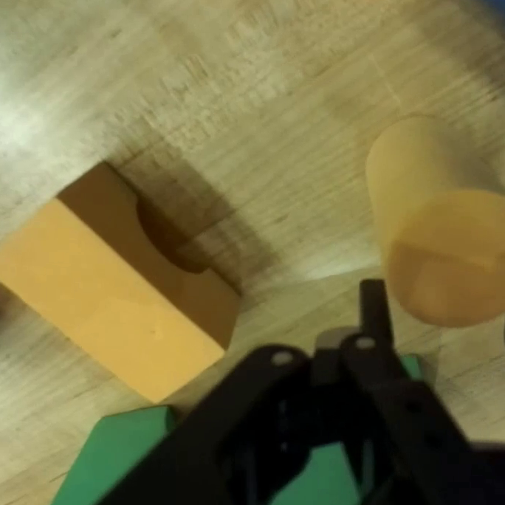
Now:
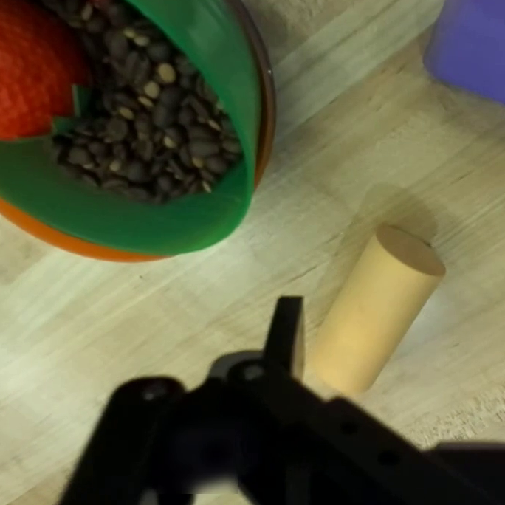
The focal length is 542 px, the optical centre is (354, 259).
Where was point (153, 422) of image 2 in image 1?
on the gripper
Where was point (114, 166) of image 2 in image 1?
out of view
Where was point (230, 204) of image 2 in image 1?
out of view
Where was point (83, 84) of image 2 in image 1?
out of view
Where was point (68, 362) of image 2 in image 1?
out of view
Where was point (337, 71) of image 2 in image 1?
out of view
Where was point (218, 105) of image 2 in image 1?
out of view
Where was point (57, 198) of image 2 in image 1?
out of view
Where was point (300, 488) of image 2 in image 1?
on the gripper
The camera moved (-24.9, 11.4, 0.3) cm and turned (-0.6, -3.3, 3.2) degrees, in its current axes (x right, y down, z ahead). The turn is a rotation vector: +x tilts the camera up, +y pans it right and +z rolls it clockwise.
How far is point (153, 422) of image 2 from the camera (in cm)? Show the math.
Same point in image 1: it moves with the camera, so can't triangulate
Depth ≈ 9.6 cm
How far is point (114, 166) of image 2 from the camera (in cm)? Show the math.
Same point in image 1: out of view, so can't triangulate
Depth ≈ 21.4 cm
